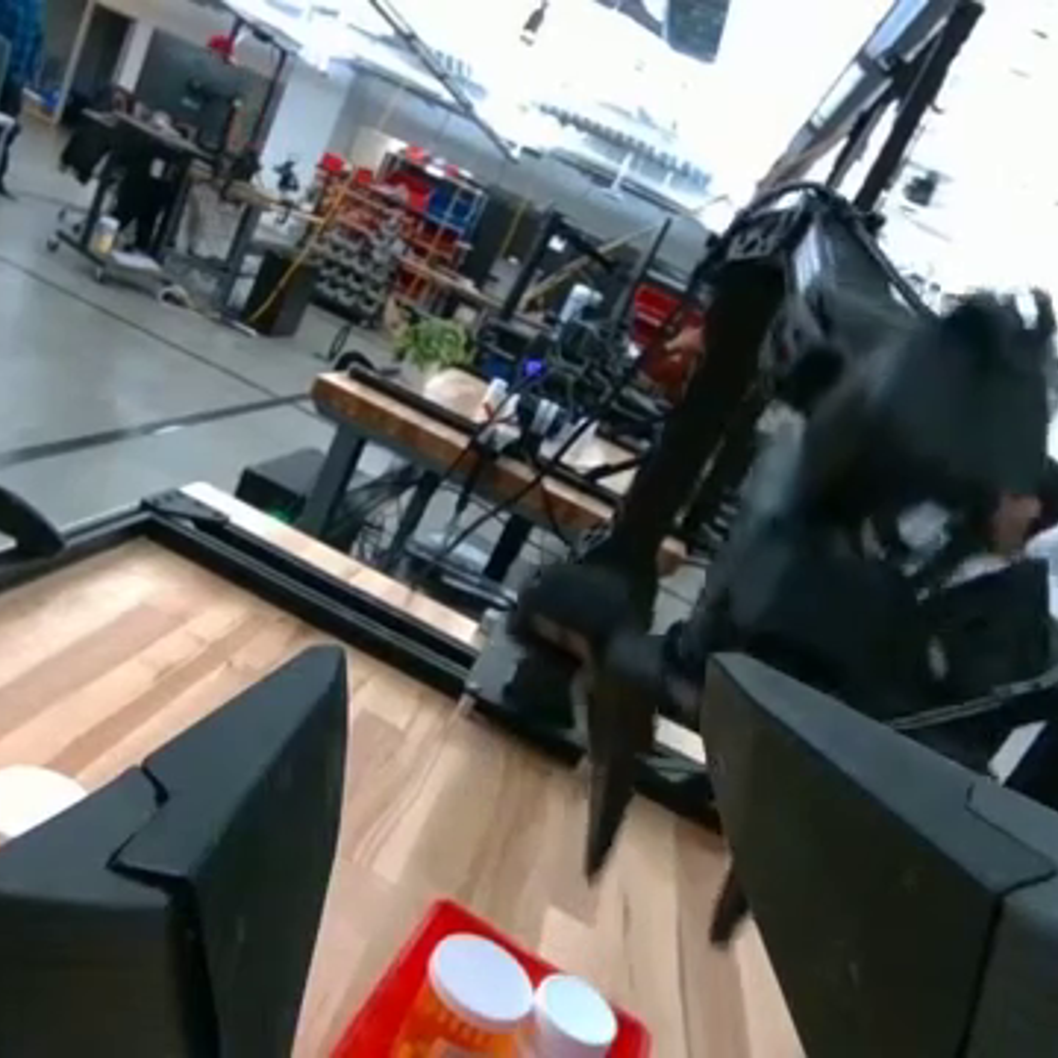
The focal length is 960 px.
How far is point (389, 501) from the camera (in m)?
2.465
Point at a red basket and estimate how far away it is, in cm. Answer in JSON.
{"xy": [451, 921], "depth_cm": 43.9}
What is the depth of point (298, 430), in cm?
481.5
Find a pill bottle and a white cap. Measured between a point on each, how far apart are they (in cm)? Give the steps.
Pill bottle: at (468, 1015), depth ≈ 37.7 cm
White cap: at (559, 1000), depth ≈ 39.8 cm
Offset across the image ≈ 3.9 cm
Depth offset = 39.8 − 37.7 = 2.1 cm
Total distance = √(offset across the image² + depth offset²) = √(3.9² + 2.1²) = 4.4 cm
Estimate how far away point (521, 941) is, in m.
0.538
